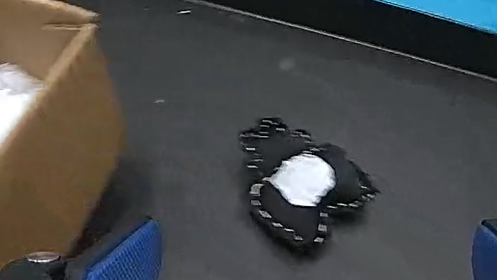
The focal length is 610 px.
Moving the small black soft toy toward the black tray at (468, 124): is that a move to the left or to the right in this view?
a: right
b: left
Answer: a
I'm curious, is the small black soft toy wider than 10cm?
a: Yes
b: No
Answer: b
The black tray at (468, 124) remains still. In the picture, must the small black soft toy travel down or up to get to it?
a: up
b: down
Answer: a
